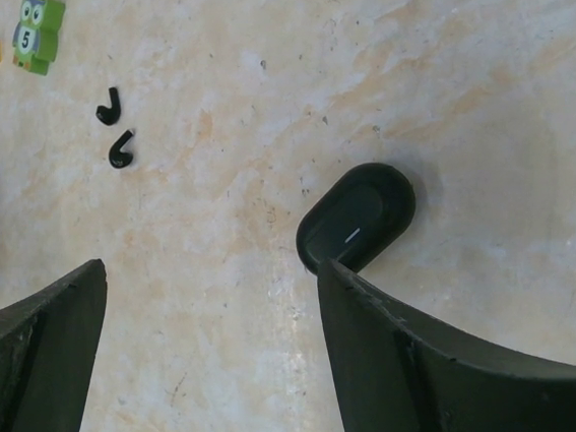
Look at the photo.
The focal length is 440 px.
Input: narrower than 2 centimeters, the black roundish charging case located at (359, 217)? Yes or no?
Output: no
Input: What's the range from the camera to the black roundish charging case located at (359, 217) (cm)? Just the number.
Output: 20.7
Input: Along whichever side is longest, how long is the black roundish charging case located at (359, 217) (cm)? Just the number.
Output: 6.5
